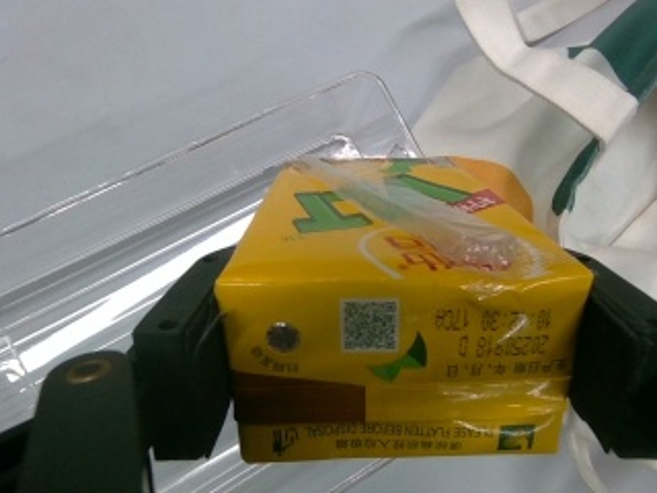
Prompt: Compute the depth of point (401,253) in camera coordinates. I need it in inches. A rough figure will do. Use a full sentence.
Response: The estimated depth of point (401,253) from the camera is 3in.

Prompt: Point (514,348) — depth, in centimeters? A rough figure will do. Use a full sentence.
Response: In this image, the depth of point (514,348) is roughly 7cm.

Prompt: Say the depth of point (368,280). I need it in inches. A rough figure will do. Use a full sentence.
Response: Relative to the camera, point (368,280) sits at a depth of 3in.

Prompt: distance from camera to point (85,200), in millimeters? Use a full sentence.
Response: Seen from the camera, point (85,200) lies at a depth of 257mm.

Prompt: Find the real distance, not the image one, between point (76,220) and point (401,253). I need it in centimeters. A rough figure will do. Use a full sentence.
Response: The segment joining point (76,220) and point (401,253) has a length of 24cm.

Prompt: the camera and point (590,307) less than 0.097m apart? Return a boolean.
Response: true

